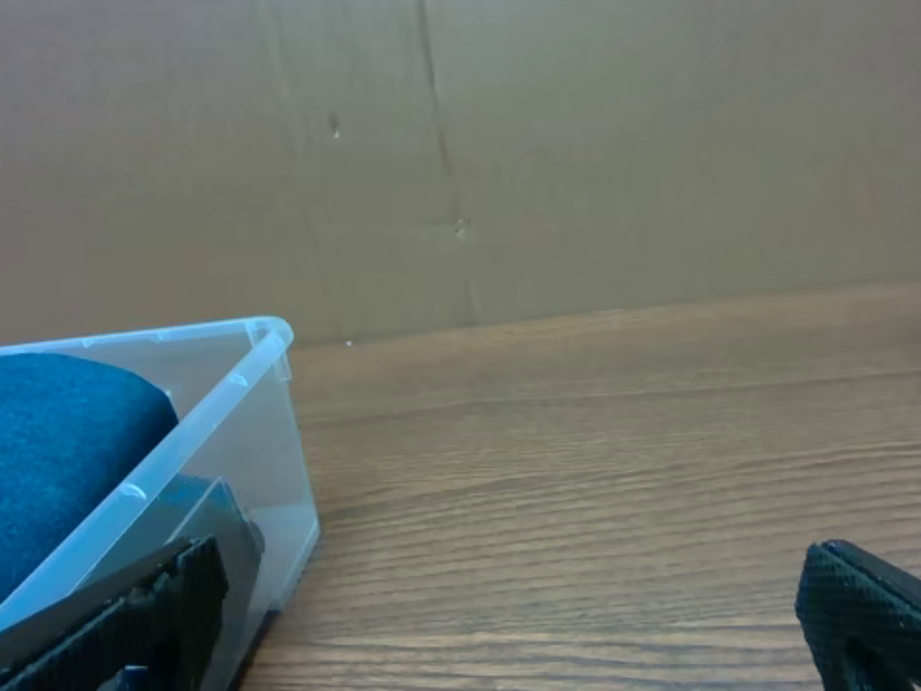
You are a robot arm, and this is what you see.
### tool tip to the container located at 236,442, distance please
240 mm

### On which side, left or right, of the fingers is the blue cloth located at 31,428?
left

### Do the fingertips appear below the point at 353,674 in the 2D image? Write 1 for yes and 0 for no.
0

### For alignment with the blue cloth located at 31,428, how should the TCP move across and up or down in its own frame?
199 mm to the left and 67 mm down

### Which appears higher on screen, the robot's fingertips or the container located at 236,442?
the container located at 236,442

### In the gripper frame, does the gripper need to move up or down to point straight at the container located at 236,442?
down

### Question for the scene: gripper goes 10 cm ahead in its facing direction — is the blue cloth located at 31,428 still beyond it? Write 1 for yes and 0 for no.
1

